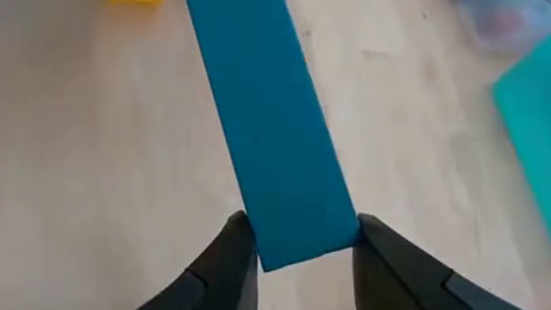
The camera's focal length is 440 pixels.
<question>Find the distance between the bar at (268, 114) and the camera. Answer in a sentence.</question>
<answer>From the lens, the bar at (268, 114) is about 10.2 cm away.</answer>
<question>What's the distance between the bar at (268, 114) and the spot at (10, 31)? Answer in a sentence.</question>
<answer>The distance of the bar at (268, 114) from the spot at (10, 31) is about 17.1 cm.</answer>
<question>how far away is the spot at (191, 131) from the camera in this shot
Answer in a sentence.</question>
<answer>In camera coordinates, the spot at (191, 131) has a depth of 23.2 cm.</answer>
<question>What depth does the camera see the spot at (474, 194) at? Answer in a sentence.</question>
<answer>The z-distance from the camera to the spot at (474, 194) is 32.1 cm.</answer>
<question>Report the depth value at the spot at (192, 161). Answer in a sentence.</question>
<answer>Along the camera's viewing axis, the spot at (192, 161) is 22.6 cm out.</answer>
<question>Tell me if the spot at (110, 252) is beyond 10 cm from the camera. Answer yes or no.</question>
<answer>Yes.</answer>
